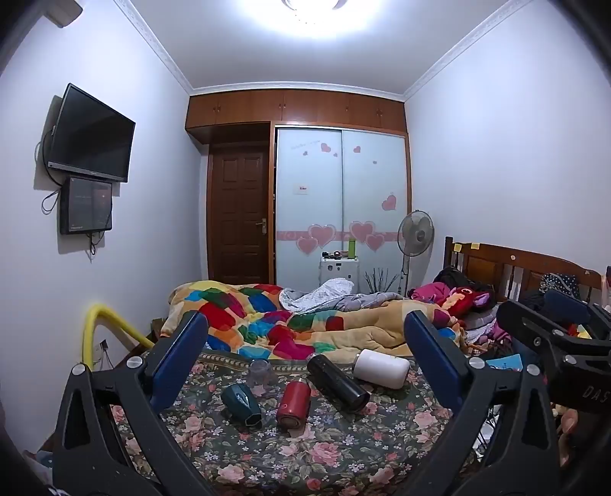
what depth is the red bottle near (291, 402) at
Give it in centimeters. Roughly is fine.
40
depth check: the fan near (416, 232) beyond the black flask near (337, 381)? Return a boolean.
True
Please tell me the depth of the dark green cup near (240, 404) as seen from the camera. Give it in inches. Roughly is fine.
15
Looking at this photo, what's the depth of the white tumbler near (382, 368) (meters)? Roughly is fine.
0.49
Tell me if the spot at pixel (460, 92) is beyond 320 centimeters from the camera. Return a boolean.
False
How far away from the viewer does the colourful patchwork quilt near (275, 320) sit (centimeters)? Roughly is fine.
105
